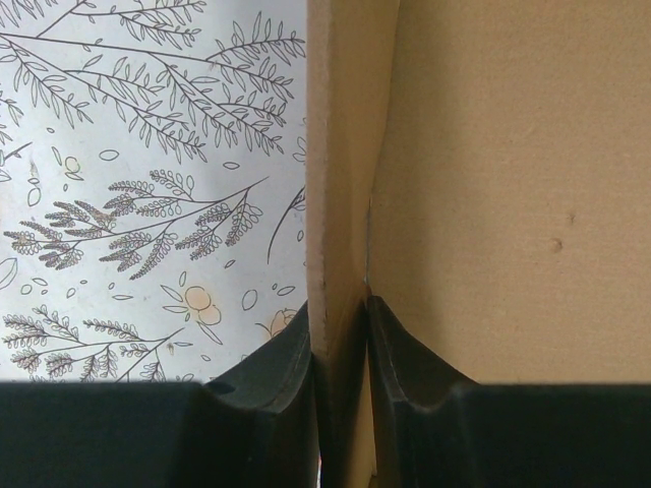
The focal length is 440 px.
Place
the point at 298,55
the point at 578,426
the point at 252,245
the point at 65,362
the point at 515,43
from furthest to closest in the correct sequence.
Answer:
the point at 65,362
the point at 252,245
the point at 298,55
the point at 515,43
the point at 578,426

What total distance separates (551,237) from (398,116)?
5.9 cm

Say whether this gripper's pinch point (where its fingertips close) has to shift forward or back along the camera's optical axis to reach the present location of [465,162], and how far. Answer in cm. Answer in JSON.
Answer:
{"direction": "back", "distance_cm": 2.2}

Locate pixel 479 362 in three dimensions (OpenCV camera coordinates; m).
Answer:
(0.053, 0.040, 0.145)

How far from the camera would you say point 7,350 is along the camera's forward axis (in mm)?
204

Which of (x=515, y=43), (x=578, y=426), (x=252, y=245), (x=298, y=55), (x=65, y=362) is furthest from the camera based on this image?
(x=65, y=362)

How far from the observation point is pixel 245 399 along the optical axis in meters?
0.068

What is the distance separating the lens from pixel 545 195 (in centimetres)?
12.4

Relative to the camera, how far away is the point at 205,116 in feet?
0.494

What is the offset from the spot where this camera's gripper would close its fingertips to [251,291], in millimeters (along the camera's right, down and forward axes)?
(-36, -3, 17)

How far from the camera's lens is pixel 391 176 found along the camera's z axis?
0.437 ft

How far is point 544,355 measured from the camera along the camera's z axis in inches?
5.43

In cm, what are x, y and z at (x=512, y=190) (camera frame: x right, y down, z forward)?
(5.6, -1.6, 12.6)

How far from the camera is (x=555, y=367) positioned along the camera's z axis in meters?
0.138

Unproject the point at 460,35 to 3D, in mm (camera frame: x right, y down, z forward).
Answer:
(37, -58, 119)

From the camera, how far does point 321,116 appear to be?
89 mm

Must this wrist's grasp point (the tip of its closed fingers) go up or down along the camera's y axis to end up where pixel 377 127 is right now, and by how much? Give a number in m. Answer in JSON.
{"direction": "up", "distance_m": 0.053}

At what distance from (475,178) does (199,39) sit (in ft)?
0.322

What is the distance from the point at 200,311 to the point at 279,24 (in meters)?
0.107

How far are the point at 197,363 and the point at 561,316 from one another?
138mm

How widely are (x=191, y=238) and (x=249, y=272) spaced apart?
0.025m

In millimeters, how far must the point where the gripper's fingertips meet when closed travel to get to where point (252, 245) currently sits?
41

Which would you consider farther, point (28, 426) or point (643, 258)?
point (643, 258)

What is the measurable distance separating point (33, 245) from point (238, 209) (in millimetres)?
92

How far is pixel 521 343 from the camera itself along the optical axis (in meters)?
0.139

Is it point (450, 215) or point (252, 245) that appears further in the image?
point (252, 245)
